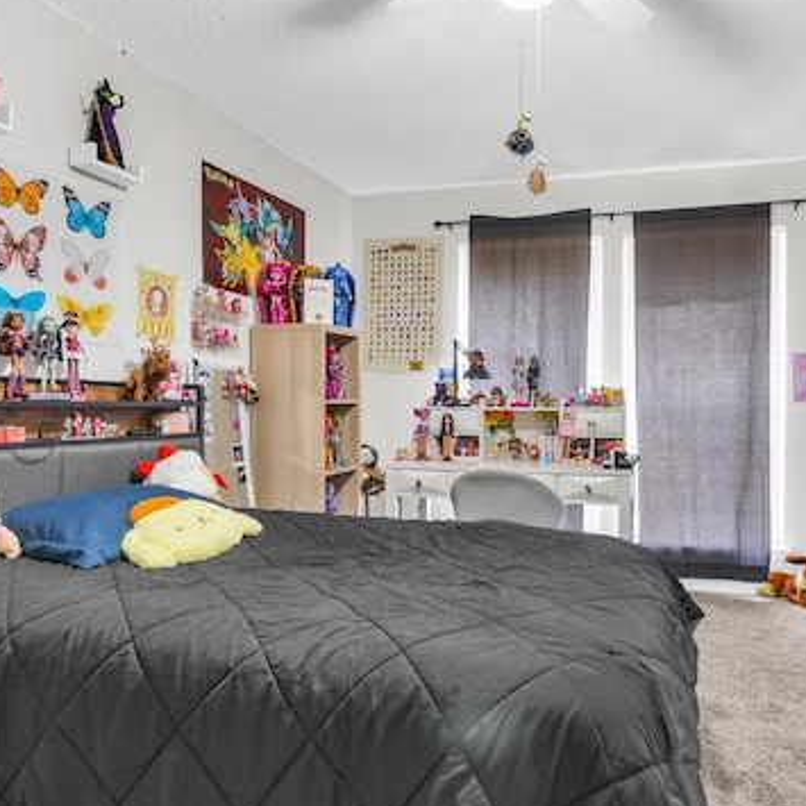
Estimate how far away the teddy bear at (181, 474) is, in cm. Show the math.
Edge pixels: (136, 465), (227, 487)
True span ≈ 35.4 cm
Apparent span = √((227 − 136)² + (487 − 465)²) = 94 px
Focal length ≈ 690 px
Depth = focal length × true span / apparent span = 690 × 35.4 / 94 = 259.9 cm
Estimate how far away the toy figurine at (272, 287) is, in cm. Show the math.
Edge pixels: (274, 258), (274, 324)
True span ≈ 36.4 cm
Apparent span = 324 − 258 = 66 px
Depth = focal length × true span / apparent span = 690 × 36.4 / 66 = 380.5 cm
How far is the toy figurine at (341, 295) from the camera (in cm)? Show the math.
Edge pixels: (334, 262), (350, 327)
True span ≈ 39.6 cm
Apparent span = √((350 − 334)² + (327 − 262)²) = 67 px
Depth = focal length × true span / apparent span = 690 × 39.6 / 67 = 407.8 cm
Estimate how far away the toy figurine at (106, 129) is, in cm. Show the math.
Edge pixels: (106, 79), (107, 164)
True span ≈ 33.2 cm
Apparent span = √((107 − 106)² + (164 − 79)²) = 85 px
Depth = focal length × true span / apparent span = 690 × 33.2 / 85 = 269.5 cm
